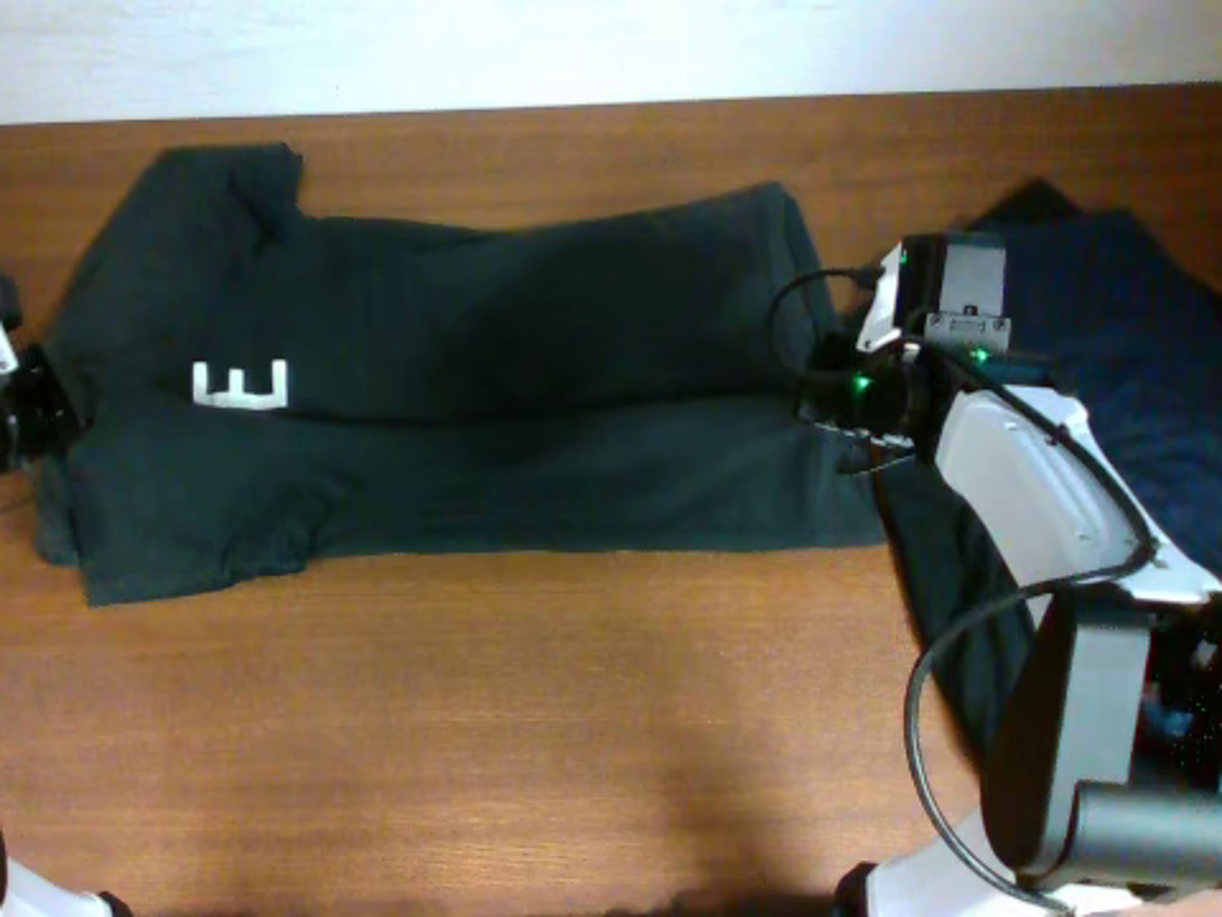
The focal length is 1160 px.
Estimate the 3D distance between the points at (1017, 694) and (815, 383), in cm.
35.5
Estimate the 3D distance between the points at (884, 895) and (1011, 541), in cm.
23.6
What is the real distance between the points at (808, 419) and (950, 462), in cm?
19.3
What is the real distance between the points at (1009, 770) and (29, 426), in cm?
60.6
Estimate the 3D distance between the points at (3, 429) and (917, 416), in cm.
55.9
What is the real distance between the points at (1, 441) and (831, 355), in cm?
56.5
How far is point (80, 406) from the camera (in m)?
0.78
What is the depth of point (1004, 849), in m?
0.50
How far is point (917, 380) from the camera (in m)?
0.65
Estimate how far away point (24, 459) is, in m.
0.80
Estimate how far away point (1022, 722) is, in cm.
49.2
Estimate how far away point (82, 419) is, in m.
0.78
